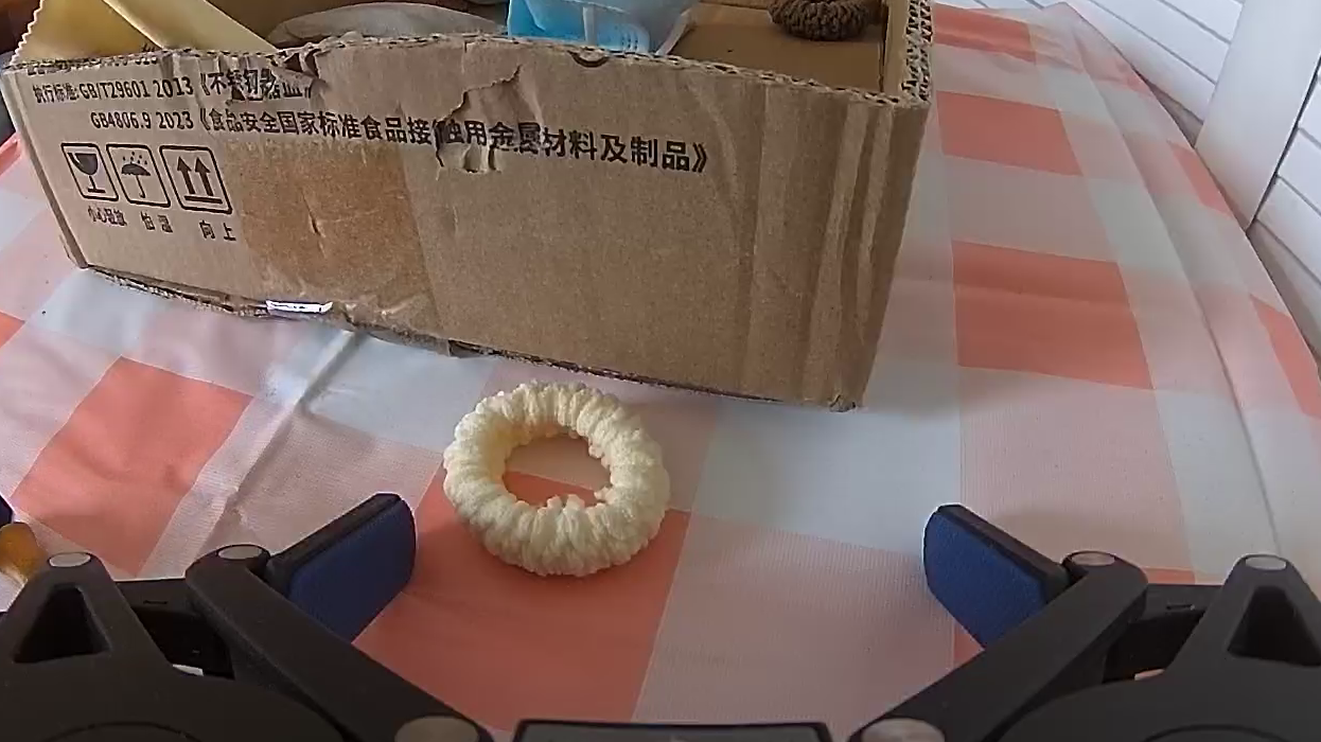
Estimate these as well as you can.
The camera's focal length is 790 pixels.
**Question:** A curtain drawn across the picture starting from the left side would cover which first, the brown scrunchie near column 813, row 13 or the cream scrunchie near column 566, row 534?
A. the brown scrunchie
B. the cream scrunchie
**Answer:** B

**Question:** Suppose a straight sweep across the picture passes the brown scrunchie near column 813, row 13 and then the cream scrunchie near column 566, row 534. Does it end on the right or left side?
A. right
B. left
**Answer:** B

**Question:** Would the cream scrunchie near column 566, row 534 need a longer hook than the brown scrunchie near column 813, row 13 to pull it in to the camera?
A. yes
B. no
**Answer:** B

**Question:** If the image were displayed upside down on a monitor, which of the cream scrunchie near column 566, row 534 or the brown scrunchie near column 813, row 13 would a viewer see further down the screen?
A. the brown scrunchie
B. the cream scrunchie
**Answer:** A

